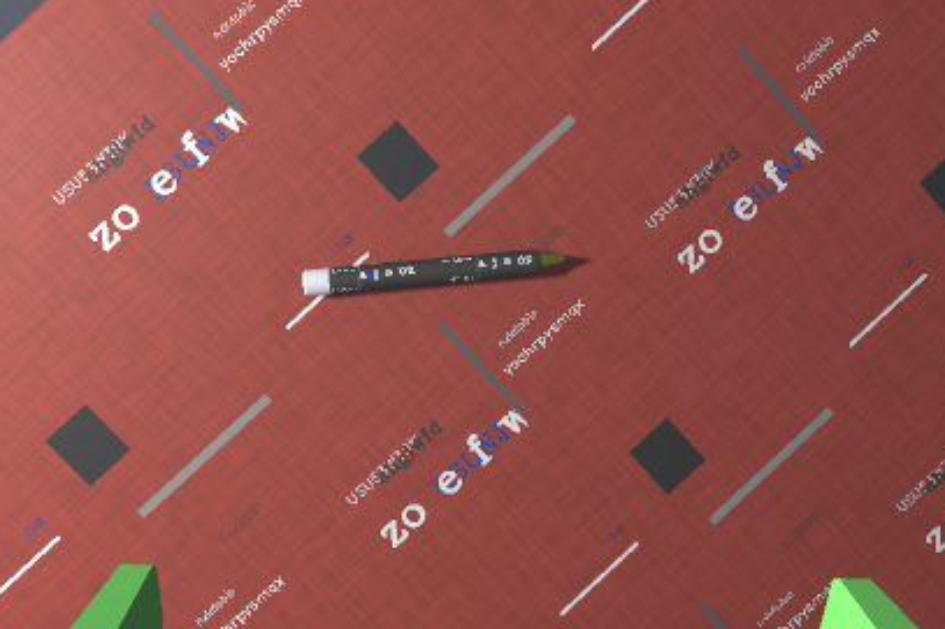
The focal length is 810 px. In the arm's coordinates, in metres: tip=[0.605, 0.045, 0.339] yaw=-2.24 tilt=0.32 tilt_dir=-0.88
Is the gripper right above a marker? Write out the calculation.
Marker: pixel (428, 272)
Spot straight below the gripper: (412, 295)
Offset right in the image ≈ 0.007 m
Offset up in the image ≈ 0.013 m
Image right, in the arm's axes = (cos(yaw), sin(yaw)) = (cos(-2.24), sin(-2.24)) = (-0.620, -0.784)
Image up, in the arm's axes = (-sin(yaw), cos(yaw)) = (0.784, -0.620)
Move = offset right × image right + offset up × image up = 0.007 × (-0.620, -0.784) + 0.013 × (0.784, -0.620) = (0.006, -0.014) m
New position = tip + move = (0.605, 0.045) + (0.006, -0.014) = (0.611, 0.031) m
Distance to move = √(0.006² + (-0.014)²) = 0.015 m
Lined up (within 0.02 m)? 0.015 < 0.02, so yes
